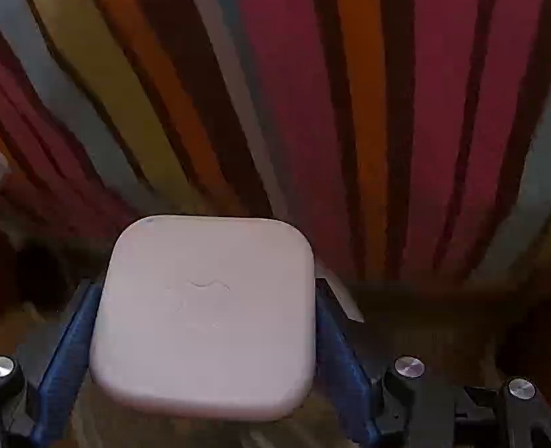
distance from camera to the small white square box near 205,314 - 10.2 centimetres
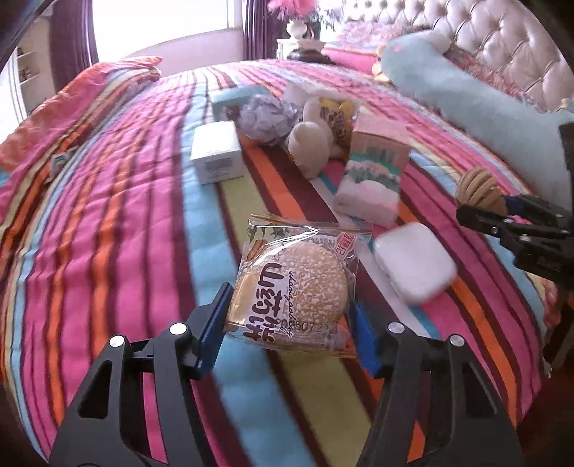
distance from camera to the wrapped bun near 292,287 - 9.5 centimetres
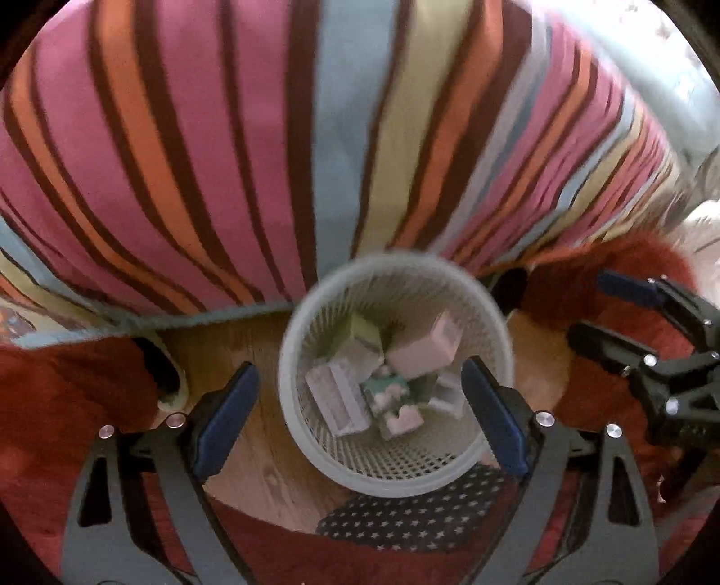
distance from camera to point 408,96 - 11.5 centimetres
